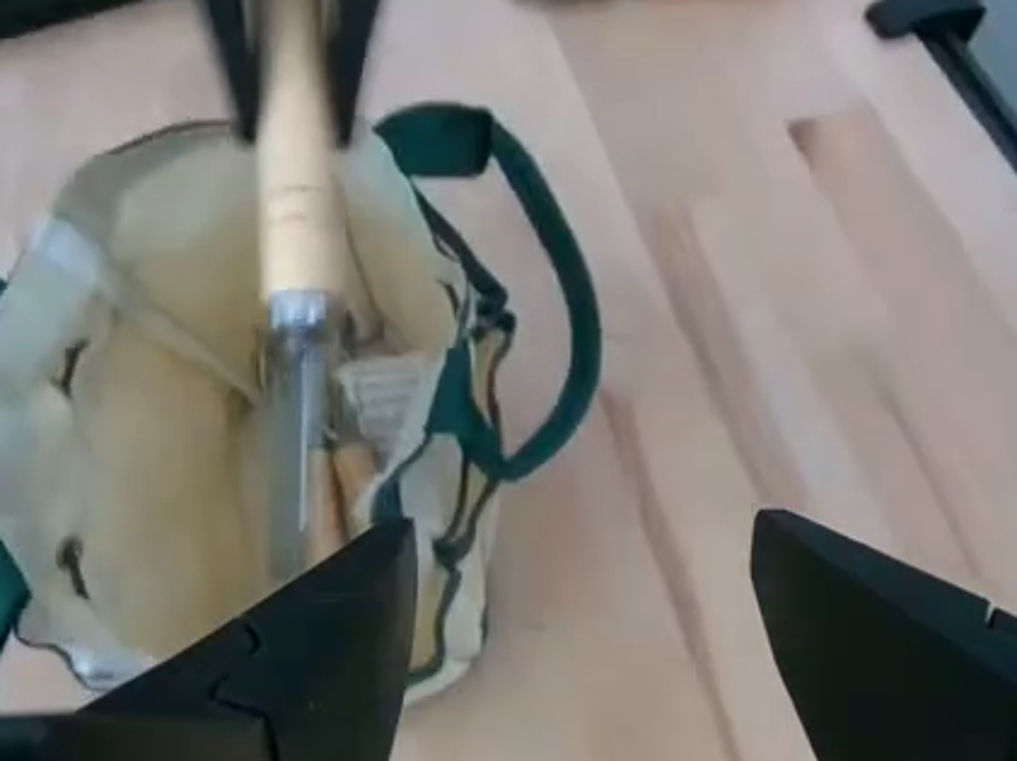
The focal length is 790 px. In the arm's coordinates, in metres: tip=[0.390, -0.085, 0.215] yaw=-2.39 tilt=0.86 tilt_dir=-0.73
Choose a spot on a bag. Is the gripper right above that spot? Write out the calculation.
Bag: pixel (100, 346)
Where the gripper would land: (592, 727)
Error right in the picture ≈ -0.162 m
Error up in the picture ≈ 0.111 m
Picture right, in the arm's axes = (cos(yaw), sin(yaw)) = (cos(-2.39), sin(-2.39)) = (-0.731, -0.683)
Picture up, in the arm's axes = (-sin(yaw), cos(yaw)) = (0.683, -0.731)
Move = error right × picture right + error up × picture up = -0.162 × (-0.731, -0.683) + 0.111 × (0.683, -0.731) = (0.194, 0.030) m
Goal = tip + move = (0.390, -0.085) + (0.194, 0.030) = (0.584, -0.055) m
Distance to move = √(0.194² + 0.030²) = 0.196 m
Lined up (within 0.02 m)? 0.196 ≥ 0.02, so no
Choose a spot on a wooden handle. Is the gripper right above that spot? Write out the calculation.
Wooden handle: pixel (303, 264)
Where the gripper would land: (592, 727)
Error right in the picture ≈ -0.053 m
Error up in the picture ≈ 0.066 m
Picture right, in the arm's axes = (cos(yaw), sin(yaw)) = (cos(-2.39), sin(-2.39)) = (-0.731, -0.683)
Picture up, in the arm's axes = (-sin(yaw), cos(yaw)) = (0.683, -0.731)
Move = error right × picture right + error up × picture up = -0.053 × (-0.731, -0.683) + 0.066 × (0.683, -0.731) = (0.084, -0.012) m
Goal = tip + move = (0.390, -0.085) + (0.084, -0.012) = (0.474, -0.097) m
Distance to move = √(0.084² + (-0.012)²) = 0.085 m
Lined up (within 0.02 m)? 0.085 ≥ 0.02, so no
